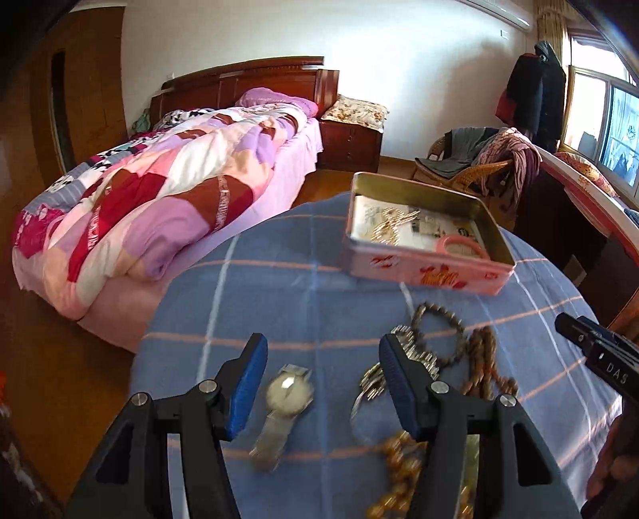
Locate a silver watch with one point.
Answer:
[286,403]

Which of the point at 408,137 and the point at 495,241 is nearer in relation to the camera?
the point at 495,241

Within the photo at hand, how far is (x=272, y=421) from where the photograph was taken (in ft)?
0.465

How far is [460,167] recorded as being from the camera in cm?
109.2

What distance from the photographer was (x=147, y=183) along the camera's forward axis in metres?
0.563

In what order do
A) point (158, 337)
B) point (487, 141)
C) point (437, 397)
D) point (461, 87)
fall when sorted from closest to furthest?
point (437, 397) → point (158, 337) → point (487, 141) → point (461, 87)

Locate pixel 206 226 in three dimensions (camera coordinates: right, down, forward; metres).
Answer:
(-0.247, -0.104, 0.475)

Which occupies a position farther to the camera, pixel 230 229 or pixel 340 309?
pixel 230 229

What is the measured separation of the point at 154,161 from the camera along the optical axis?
0.609 m

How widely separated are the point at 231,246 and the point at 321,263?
103mm

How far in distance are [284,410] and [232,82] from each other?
100.50 inches

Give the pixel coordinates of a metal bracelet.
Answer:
[423,355]

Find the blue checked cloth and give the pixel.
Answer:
(300, 303)

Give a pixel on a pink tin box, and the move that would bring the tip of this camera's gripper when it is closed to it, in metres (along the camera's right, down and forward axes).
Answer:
(423,275), offset (0.103, -0.035, 0.105)

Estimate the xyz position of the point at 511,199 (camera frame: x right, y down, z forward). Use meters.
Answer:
(0.870, -0.348, 0.845)

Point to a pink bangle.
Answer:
[459, 246]

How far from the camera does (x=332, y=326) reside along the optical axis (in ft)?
0.682

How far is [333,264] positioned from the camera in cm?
26.2

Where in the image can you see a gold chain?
[393,225]

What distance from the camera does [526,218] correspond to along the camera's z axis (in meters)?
1.180

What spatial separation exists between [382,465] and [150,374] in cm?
18.6

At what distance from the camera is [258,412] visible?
149 mm

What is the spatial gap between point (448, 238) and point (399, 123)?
89.51 inches
